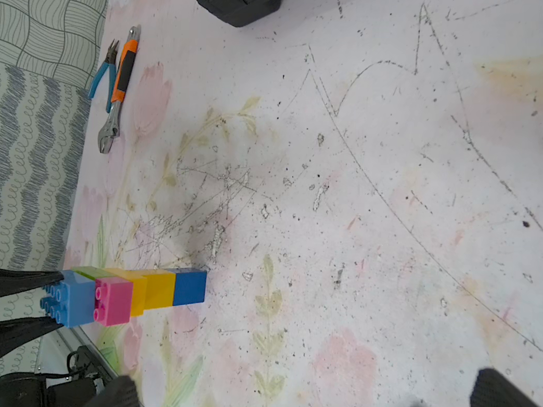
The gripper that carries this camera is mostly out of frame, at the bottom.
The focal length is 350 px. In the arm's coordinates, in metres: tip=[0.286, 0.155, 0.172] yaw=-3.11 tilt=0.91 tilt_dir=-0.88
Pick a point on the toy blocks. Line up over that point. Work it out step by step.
Toy blocks: at (130, 293)
Where the gripper would land: (462, 326)
Error right in the picture ≈ -0.248 m
Error up in the picture ≈ 0.014 m
Picture right, in the arm's axes = (cos(yaw), sin(yaw)) = (cos(-3.11), sin(-3.11)) = (-1.000, -0.032)
Picture up, in the arm's axes = (-sin(yaw), cos(yaw)) = (0.032, -1.000)
Move = error right · picture right + error up · picture up = -0.248 · (-1.000, -0.032) + 0.014 · (0.032, -1.000) = (0.248, -0.006) m
Goal = tip + move = (0.286, 0.155) + (0.248, -0.006) = (0.534, 0.149) m
Distance to move = √(0.248² + (-0.006)²) = 0.248 m
Lined up before moving (within 0.02 m)? 0.248 ≥ 0.02, so no
